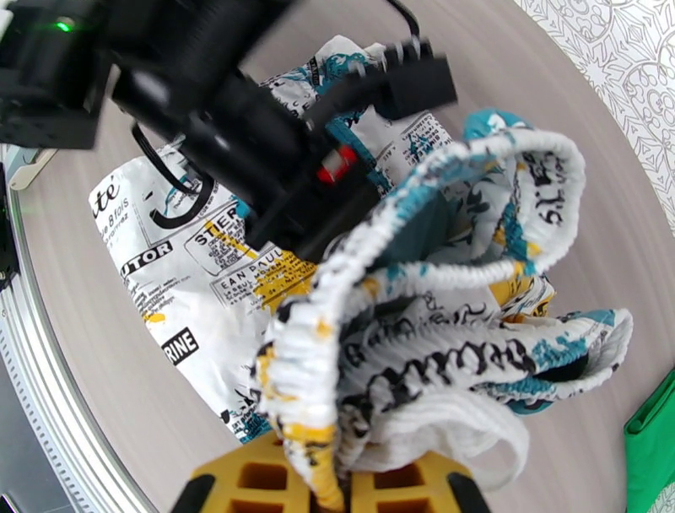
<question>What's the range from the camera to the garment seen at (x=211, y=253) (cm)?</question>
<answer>Approximately 28.2 centimeters</answer>
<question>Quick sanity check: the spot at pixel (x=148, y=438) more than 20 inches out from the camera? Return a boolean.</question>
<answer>False</answer>
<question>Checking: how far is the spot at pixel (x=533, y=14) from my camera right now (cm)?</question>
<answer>Approximately 32.4 centimeters</answer>
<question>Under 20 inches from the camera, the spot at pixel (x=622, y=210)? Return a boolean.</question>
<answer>True</answer>
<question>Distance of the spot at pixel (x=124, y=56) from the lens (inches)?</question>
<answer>Approximately 4.1 inches</answer>
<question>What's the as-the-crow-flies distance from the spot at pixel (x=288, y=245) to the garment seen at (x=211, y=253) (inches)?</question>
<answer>Approximately 4.6 inches</answer>
